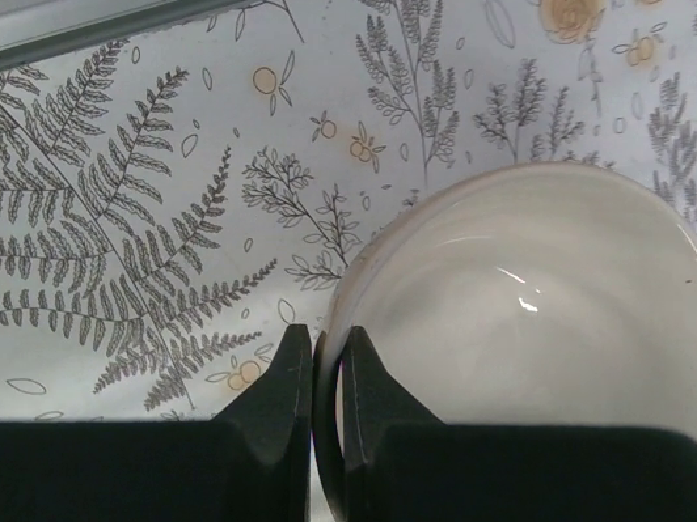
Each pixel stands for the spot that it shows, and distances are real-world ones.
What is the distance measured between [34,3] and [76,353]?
113mm

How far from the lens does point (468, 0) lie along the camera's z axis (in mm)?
205

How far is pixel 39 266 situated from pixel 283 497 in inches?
6.51

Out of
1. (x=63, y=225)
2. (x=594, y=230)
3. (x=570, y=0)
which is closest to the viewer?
(x=594, y=230)

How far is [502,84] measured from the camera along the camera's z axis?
21.7 cm

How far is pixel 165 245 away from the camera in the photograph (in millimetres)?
193

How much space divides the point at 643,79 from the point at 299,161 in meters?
0.152

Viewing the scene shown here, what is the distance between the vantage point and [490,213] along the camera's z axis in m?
0.161

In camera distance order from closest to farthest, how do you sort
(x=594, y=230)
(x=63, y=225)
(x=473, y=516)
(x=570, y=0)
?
(x=473, y=516) < (x=594, y=230) < (x=63, y=225) < (x=570, y=0)

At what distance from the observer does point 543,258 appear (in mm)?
172

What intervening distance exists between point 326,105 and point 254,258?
0.060 m

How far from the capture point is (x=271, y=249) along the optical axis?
0.205 metres

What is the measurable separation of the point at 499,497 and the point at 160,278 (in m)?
0.179

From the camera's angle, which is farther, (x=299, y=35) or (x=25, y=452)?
(x=299, y=35)

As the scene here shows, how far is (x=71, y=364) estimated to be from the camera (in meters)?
0.193

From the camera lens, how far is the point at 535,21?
215mm

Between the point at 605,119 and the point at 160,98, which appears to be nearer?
the point at 160,98

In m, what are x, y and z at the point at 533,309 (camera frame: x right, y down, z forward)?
(0.060, 0.016, 0.181)

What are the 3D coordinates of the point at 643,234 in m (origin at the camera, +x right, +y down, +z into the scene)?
(0.080, -0.007, 0.153)

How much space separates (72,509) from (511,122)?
0.218 meters

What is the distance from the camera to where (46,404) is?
19.3 centimetres

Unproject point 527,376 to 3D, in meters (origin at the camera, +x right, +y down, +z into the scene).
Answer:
(0.058, 0.038, 0.184)

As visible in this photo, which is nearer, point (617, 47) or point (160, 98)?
point (160, 98)
